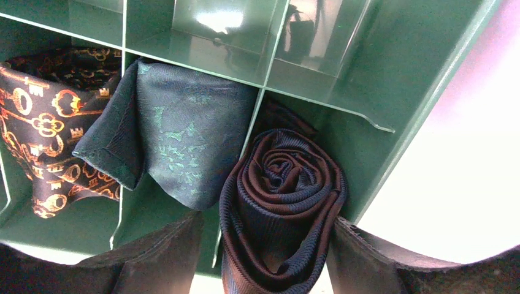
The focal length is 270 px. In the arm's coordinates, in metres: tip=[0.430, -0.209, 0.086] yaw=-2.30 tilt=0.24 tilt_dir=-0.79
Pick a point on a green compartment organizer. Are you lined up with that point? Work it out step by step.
Green compartment organizer: at (354, 59)
Going straight down, the gripper lands at: (260, 215)
Gap right in the image: about 0.061 m
Gap up in the image: about 0.071 m
Image right, in the arm's axes = (cos(yaw), sin(yaw)) = (cos(-2.30), sin(-2.30)) = (-0.666, -0.746)
Image up, in the arm's axes = (-sin(yaw), cos(yaw)) = (0.746, -0.666)
Move = gap right * image right + gap up * image up = 0.061 * (-0.666, -0.746) + 0.071 * (0.746, -0.666) = (0.012, -0.093) m
Goal = tip + move = (0.430, -0.209) + (0.012, -0.093) = (0.442, -0.302) m
Distance to move = sqrt(0.012^2 + (-0.093)^2) = 0.094 m
Lined up (within 0.02 m)? 0.094 >= 0.02, so no
